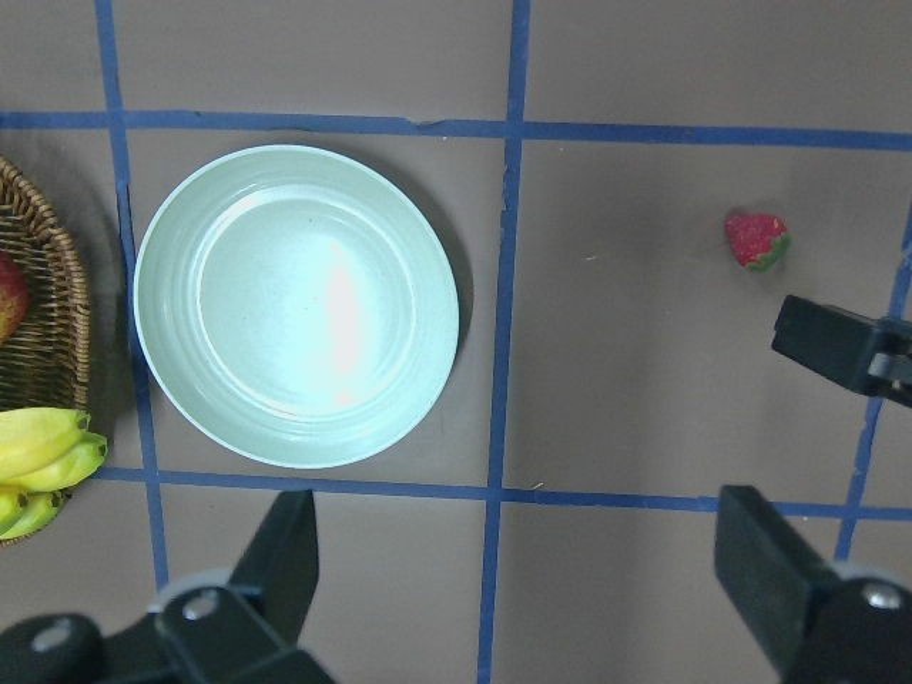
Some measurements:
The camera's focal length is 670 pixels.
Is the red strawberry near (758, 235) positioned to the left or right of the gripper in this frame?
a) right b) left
a)

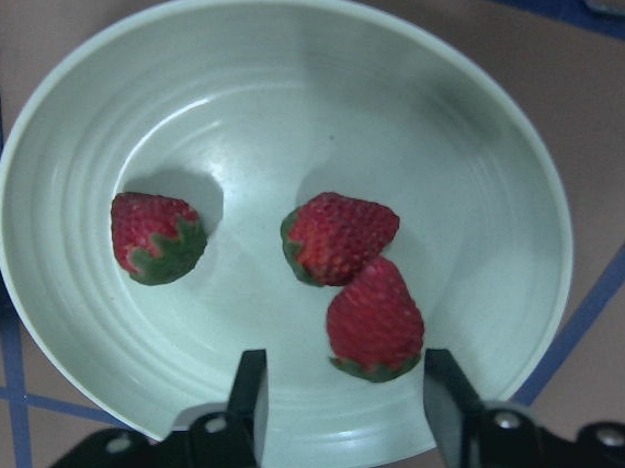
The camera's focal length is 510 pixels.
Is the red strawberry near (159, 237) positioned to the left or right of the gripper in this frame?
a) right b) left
b)

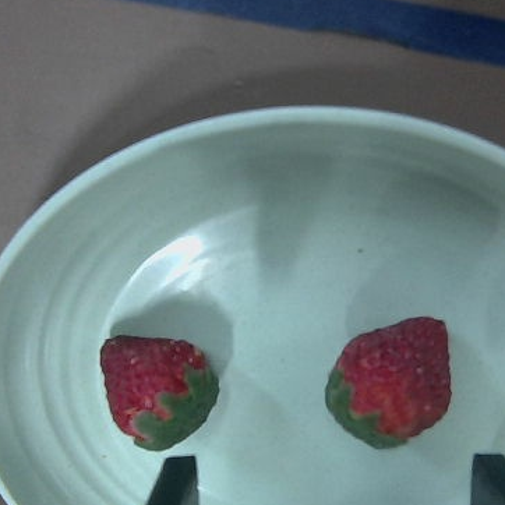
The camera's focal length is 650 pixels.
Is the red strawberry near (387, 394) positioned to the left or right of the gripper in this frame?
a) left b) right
b)

